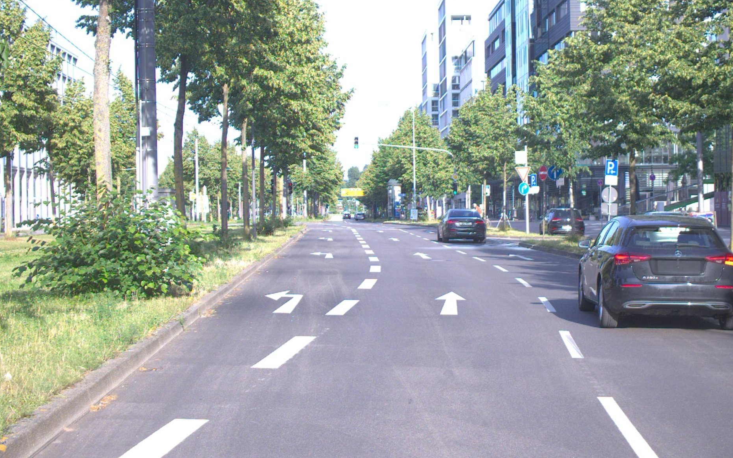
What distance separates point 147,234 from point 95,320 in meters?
3.89

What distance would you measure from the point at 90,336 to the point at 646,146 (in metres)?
26.3

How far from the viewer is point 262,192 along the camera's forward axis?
162ft

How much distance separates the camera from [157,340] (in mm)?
13883

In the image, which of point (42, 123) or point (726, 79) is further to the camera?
point (42, 123)

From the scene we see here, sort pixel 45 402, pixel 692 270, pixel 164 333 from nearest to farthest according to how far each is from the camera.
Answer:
pixel 45 402 < pixel 164 333 < pixel 692 270

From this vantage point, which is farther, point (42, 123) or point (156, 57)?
point (42, 123)

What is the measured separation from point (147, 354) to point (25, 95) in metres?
46.2

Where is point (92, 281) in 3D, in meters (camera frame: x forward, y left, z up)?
(18.72, 3.82, -0.72)

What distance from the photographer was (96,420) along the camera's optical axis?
31.8 ft

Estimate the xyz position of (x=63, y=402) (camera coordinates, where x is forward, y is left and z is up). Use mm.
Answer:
(9503, 2143, -1221)

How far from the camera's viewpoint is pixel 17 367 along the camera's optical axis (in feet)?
36.0

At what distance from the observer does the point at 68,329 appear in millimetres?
13903

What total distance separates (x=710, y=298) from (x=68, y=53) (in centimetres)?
4564

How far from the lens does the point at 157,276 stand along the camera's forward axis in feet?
61.8

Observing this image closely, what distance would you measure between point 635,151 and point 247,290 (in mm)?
20135

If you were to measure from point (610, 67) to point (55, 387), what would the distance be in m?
31.3

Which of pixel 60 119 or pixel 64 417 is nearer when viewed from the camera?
pixel 64 417

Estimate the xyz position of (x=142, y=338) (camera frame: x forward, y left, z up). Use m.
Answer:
(13.31, 2.22, -1.08)

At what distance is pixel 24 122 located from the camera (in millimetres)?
57494

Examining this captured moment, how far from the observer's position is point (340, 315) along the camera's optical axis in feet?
61.8

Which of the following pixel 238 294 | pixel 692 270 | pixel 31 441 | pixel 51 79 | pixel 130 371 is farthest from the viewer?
pixel 51 79

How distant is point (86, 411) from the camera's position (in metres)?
9.54
